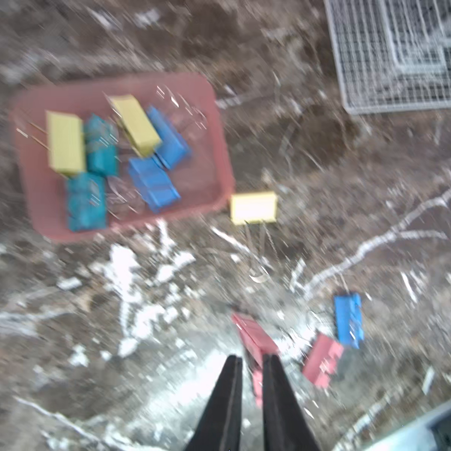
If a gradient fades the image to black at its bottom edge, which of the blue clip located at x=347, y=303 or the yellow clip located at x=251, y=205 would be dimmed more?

The blue clip.

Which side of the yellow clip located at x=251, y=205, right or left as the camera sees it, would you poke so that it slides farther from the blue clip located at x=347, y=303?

Right.

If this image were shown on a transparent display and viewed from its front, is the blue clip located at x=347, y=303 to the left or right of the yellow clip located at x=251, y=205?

Right.

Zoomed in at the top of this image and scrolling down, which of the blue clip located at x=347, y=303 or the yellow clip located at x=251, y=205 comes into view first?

The yellow clip.

